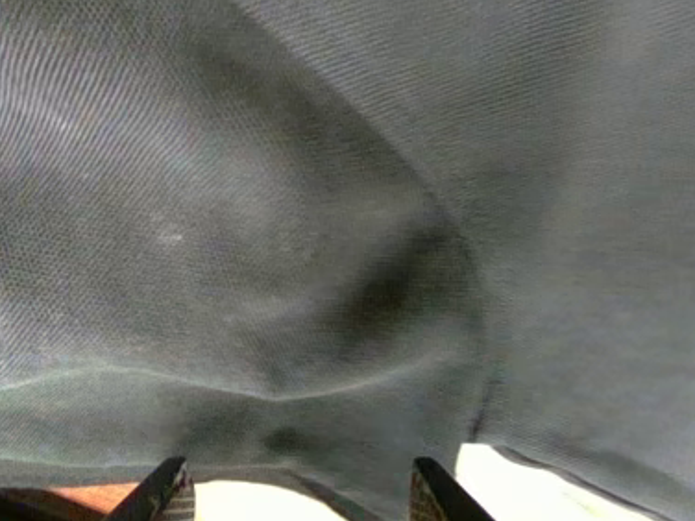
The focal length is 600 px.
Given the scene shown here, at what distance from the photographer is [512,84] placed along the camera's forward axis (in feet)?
0.357

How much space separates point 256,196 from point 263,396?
0.166ft

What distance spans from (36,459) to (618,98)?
150 millimetres

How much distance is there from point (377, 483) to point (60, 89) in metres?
0.128

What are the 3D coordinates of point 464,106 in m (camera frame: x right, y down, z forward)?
(0.021, -0.028, 0.110)

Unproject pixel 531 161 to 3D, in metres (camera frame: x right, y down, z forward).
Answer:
(0.035, -0.019, 0.119)

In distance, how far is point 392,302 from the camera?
13.2 centimetres

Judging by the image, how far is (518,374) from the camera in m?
0.157

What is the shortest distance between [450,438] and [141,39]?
0.123 metres

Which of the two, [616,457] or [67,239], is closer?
[67,239]

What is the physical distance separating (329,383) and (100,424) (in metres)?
0.057

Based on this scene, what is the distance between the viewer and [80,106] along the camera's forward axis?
9.4 cm

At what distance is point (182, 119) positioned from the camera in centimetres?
9.9

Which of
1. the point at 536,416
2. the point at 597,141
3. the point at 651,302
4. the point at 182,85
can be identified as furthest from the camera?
the point at 536,416

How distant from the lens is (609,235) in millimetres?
131

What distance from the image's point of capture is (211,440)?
0.502 ft

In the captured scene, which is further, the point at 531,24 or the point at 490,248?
the point at 490,248

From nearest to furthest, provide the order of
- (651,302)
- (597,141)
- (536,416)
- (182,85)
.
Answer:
(182,85), (597,141), (651,302), (536,416)

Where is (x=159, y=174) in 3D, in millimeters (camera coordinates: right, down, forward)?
(-33, -15, 105)

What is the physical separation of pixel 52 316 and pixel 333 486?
0.093 metres

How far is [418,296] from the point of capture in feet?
0.433

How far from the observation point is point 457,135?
11.4 centimetres

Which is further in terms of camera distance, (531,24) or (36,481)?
(36,481)
